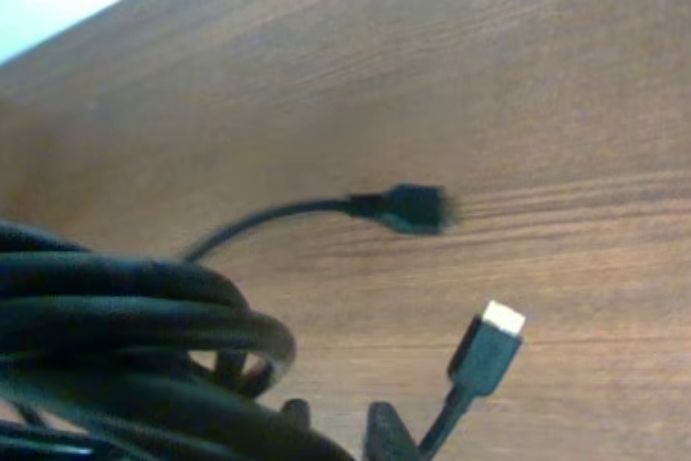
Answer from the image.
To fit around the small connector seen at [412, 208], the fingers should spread 3.7 cm.
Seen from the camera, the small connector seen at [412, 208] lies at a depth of 46.3 cm.
